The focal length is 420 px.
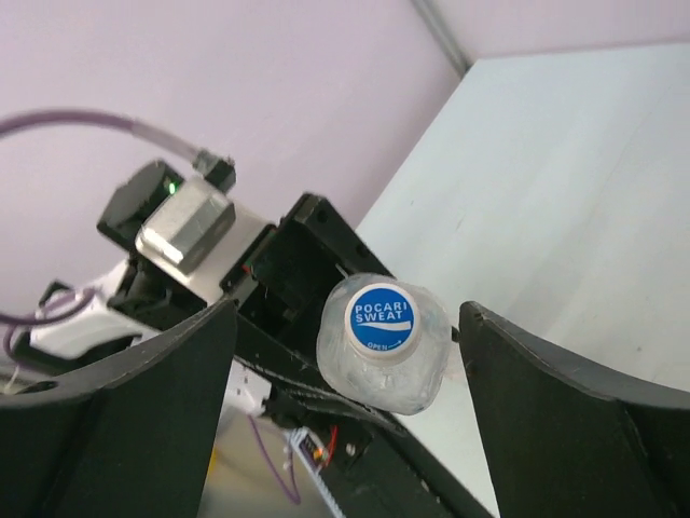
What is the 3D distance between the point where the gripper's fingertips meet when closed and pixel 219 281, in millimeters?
119

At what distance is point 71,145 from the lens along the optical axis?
2.183ft

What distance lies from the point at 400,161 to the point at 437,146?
131 mm

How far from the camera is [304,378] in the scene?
0.238 metres

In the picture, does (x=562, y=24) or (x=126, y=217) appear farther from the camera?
(x=562, y=24)

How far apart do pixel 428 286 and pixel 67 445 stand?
0.675m

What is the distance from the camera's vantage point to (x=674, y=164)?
53.9 cm

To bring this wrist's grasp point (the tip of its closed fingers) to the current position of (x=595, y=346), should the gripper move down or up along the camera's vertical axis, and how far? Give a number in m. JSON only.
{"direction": "down", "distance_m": 0.084}

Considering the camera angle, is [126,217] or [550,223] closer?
[126,217]

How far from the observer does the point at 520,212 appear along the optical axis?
0.664m

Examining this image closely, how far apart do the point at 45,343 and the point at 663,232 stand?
0.721 m

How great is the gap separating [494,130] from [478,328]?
2.503 ft

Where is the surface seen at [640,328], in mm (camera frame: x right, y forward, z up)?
(329, 472, -75)

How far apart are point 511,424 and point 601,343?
0.472 metres

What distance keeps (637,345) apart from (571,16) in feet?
1.853

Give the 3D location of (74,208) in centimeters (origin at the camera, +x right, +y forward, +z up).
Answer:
(-45.8, 69.5, 8.8)

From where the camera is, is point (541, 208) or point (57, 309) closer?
point (57, 309)

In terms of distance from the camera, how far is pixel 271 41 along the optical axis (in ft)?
2.526

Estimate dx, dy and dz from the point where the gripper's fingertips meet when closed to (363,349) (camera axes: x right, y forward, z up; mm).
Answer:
(6, 9, -16)

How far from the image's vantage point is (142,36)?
0.669 m

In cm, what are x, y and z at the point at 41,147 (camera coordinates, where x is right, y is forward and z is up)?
(-47.8, 64.6, 17.8)

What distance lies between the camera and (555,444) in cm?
7.9

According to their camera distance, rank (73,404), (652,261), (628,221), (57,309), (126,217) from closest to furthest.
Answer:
(73,404)
(126,217)
(57,309)
(652,261)
(628,221)

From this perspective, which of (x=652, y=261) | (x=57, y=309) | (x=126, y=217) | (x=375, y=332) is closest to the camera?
(x=375, y=332)

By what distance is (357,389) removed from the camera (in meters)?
0.166

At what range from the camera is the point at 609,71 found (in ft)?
2.243

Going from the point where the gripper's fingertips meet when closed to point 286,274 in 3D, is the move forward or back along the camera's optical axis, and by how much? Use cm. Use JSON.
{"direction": "forward", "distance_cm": 11.0}
